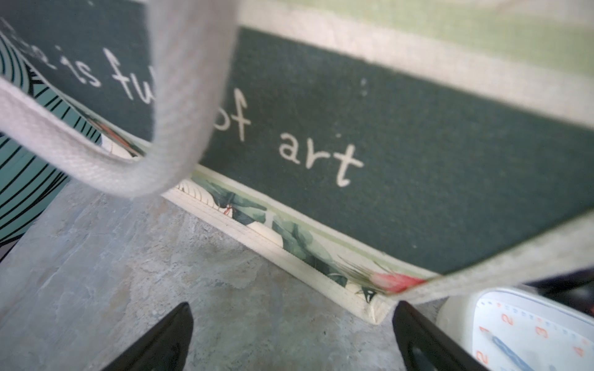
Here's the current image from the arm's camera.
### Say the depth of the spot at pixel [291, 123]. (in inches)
Roughly 2.3 inches from the viewpoint.

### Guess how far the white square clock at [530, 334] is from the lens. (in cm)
Roughly 11.9 centimetres.

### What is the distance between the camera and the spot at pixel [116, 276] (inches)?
Somewhere near 6.3 inches.

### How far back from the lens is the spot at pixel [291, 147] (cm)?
Its depth is about 6.4 centimetres.

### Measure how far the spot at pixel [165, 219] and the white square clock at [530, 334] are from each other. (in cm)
Best guess: 26.7 centimetres.

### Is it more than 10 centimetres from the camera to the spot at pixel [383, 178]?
no

